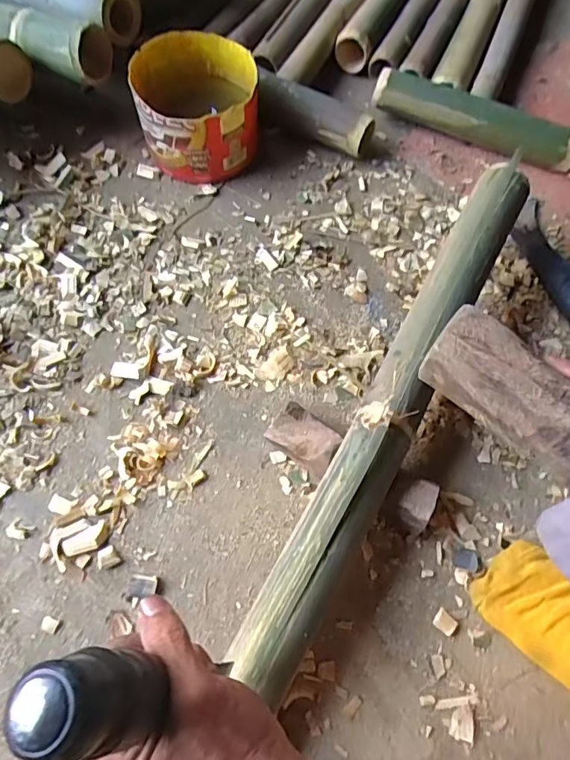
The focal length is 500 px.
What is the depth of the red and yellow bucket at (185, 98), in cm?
64.6
